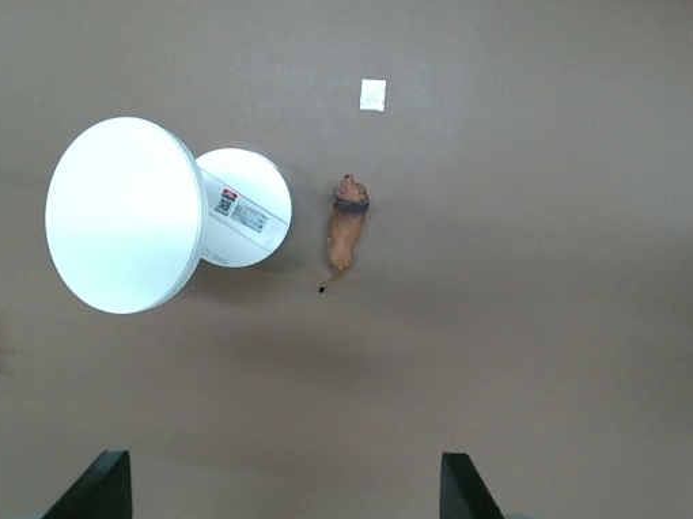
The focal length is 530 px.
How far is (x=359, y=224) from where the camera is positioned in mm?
517

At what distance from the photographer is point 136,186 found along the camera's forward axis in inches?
11.85

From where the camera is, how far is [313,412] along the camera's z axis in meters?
0.59

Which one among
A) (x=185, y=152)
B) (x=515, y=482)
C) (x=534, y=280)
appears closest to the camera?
(x=185, y=152)

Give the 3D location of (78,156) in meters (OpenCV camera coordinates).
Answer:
(-0.161, -0.062, 0.308)

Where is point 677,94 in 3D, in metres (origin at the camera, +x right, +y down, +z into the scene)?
(0.332, -0.166, 0.544)

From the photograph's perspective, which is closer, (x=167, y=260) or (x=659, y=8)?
(x=167, y=260)

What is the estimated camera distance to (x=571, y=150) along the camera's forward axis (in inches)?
21.66

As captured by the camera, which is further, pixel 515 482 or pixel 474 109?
pixel 515 482

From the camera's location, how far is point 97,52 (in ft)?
1.67

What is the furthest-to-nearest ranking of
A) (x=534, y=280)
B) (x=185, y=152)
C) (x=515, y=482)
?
(x=515, y=482), (x=534, y=280), (x=185, y=152)

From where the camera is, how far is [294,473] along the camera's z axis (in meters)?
0.61

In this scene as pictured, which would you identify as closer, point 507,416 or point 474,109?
point 474,109

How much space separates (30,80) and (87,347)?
11.18 inches

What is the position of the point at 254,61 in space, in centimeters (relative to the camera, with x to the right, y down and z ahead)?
(-9.1, -19.6, 51.9)

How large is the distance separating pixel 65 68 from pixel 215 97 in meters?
0.15

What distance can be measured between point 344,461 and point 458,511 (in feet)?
1.67

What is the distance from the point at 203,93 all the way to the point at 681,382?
0.61 m

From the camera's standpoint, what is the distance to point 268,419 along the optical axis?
0.59 meters

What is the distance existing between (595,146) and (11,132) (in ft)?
1.96

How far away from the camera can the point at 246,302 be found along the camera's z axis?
565 millimetres

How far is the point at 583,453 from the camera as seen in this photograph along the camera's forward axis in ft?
2.02

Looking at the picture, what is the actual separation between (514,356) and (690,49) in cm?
35.6
